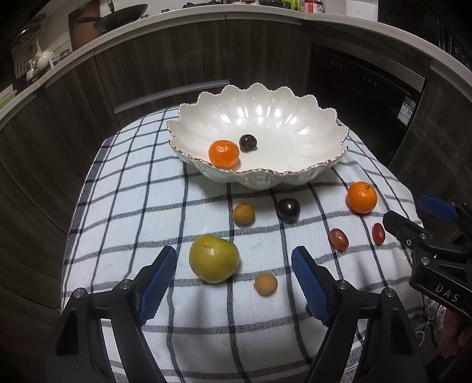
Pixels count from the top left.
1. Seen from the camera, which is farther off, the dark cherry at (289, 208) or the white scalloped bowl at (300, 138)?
white scalloped bowl
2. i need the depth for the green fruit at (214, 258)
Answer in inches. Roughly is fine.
6
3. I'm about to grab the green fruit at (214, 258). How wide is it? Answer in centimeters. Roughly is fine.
5
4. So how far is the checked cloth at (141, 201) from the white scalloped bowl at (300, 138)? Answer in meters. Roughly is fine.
0.29
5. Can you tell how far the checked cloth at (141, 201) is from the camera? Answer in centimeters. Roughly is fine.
24
